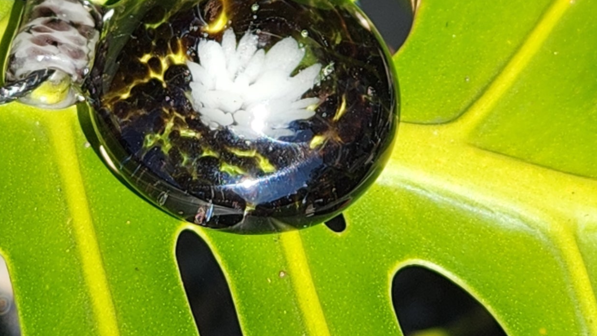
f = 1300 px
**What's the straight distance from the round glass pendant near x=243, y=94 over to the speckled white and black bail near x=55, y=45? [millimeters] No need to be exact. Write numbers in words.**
Twenty-two millimetres.

